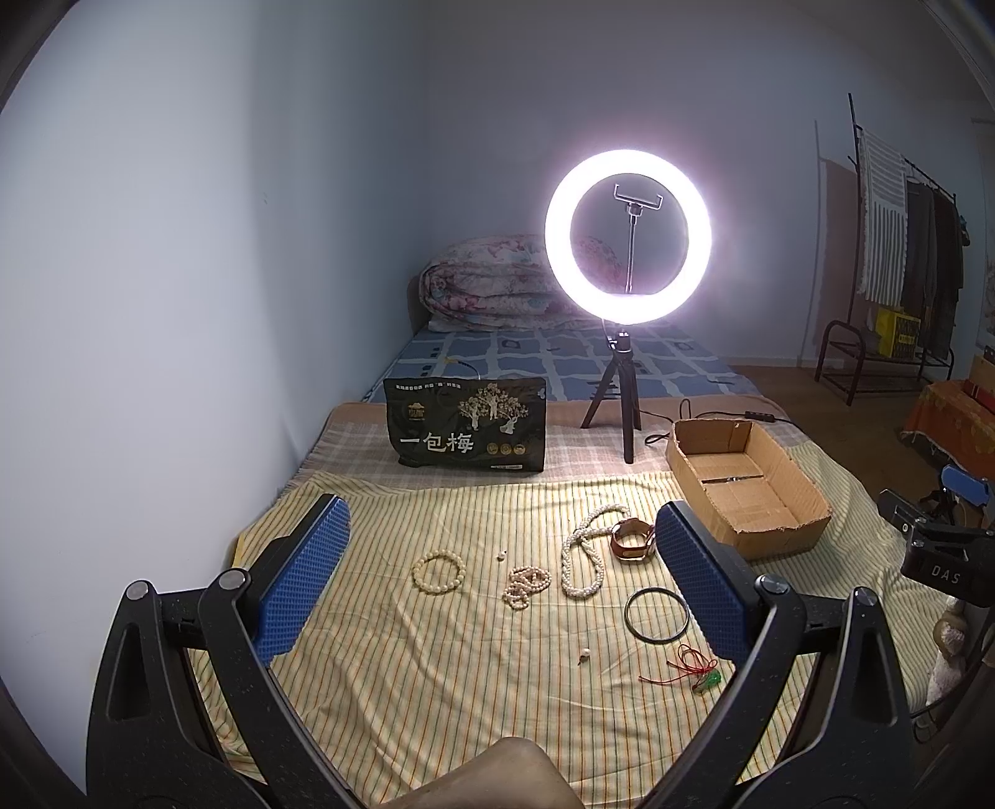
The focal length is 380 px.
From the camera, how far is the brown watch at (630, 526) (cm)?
44.0 centimetres.

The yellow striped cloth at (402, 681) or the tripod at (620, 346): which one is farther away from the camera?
The tripod lies farther out.

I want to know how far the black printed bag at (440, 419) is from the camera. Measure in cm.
Depth: 56.1 centimetres.

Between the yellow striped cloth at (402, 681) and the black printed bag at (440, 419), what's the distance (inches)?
My estimate is 14.5 inches.

